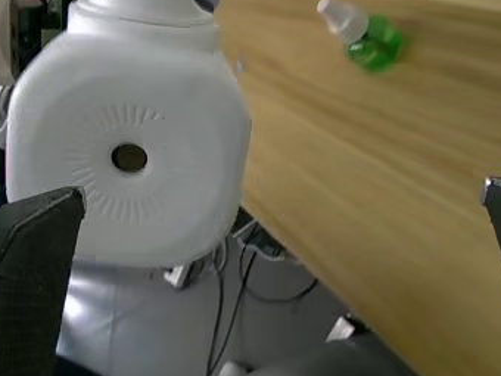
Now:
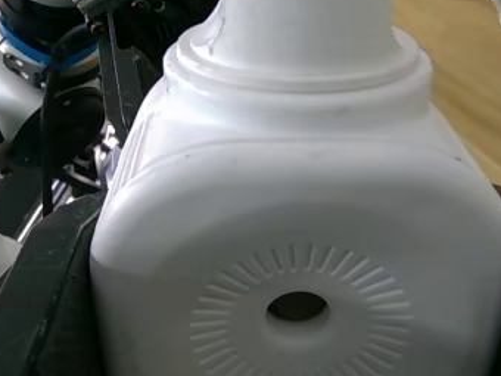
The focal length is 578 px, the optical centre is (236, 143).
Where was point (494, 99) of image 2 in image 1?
[338, 95]
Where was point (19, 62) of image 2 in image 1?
moved
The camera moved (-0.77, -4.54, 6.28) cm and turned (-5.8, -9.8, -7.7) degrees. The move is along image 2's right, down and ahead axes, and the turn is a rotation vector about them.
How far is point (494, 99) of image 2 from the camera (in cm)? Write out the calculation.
Same point in image 1: (338, 95)
Lens distortion: small
Without the rotation = (338, 95) rotated by (5.8, 9.8, 7.7) degrees = (456, 54)
Parallax in y = 54 - 99 = -45 px
Pixels from centre = 54 - 143 = -89 px
Depth = (focal length * move down - pixels from centre * move ahead) / parallax = (578 * (-4.54) - (-89) * 6.28) / (-45) = (-2624.12 - (-558.92)) / (-45) = -2065.2 / (-45) = 45.9 cm
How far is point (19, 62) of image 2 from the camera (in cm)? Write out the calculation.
Same point in image 1: it moved, so can't triangulate
Depth: about 29.8 cm
